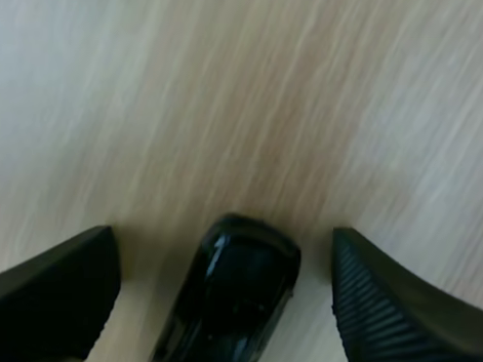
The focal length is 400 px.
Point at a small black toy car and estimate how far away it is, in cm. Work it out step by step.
Pixel: (229, 295)
Opposite edges: (181, 289), (274, 329)
Size in pixels = sqrt((274 - 181)^2 + (329 - 289)^2) = 101 px
True size ≈ 2.8 cm
Depth = focal length * true size / size in pixels = 400 * 2.8 / 101 = 11.1 cm
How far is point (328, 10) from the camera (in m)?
0.111
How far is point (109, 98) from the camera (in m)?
0.116
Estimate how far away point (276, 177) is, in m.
0.119
